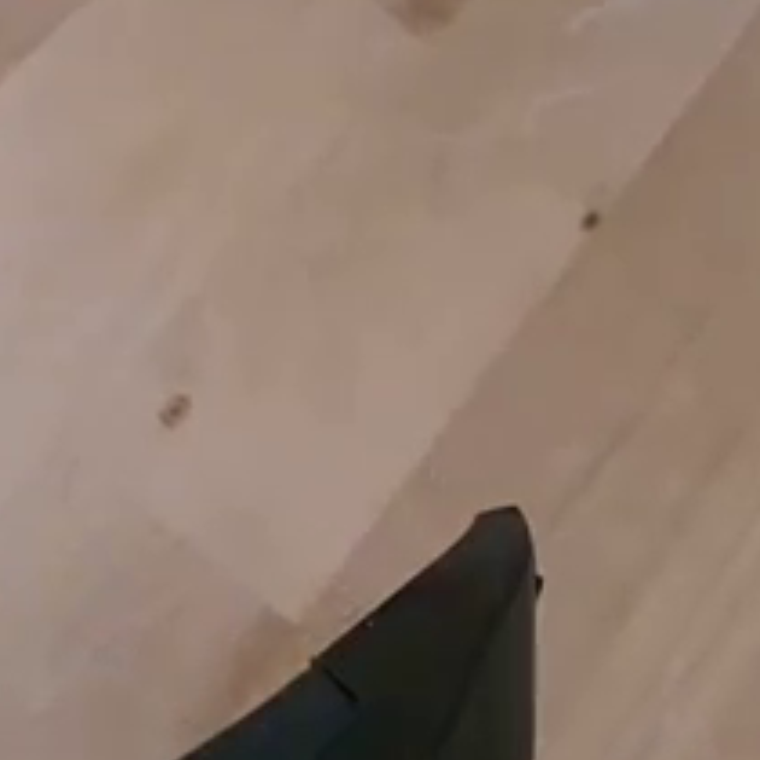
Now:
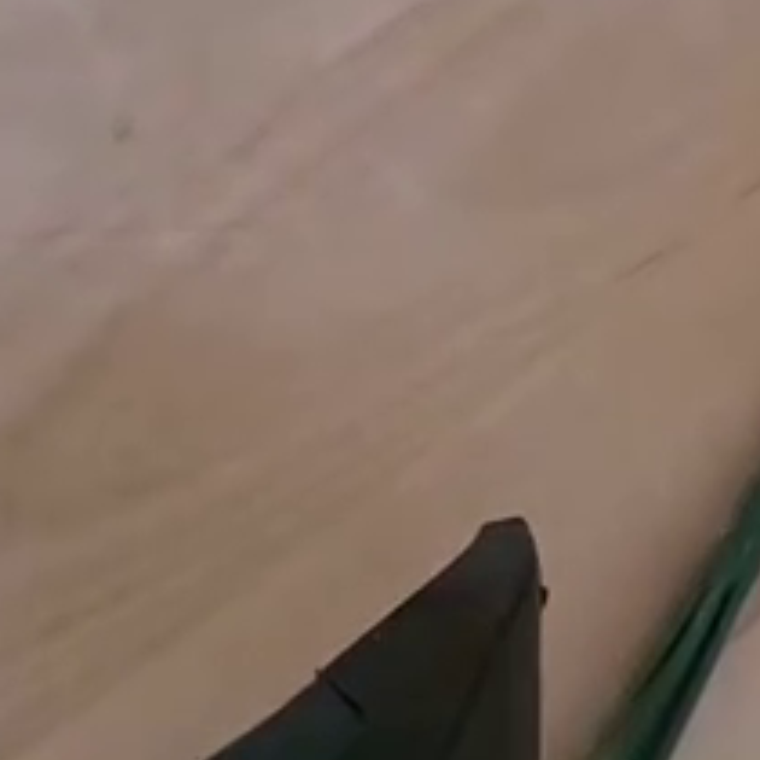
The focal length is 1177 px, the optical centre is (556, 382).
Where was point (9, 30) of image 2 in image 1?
out of view
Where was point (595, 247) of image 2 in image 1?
out of view
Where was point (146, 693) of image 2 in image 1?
out of view
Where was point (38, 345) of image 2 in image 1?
out of view
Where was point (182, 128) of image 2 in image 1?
out of view
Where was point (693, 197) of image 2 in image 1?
out of view
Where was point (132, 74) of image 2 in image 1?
out of view
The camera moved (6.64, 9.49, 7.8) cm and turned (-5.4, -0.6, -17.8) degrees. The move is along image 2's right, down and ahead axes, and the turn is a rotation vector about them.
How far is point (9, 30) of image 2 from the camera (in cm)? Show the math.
Match in image 1: out of view, so can't triangulate
Estimated depth ~ 13.5 cm
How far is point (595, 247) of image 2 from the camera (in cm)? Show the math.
Match in image 1: out of view, so can't triangulate
Estimated depth ~ 16.3 cm
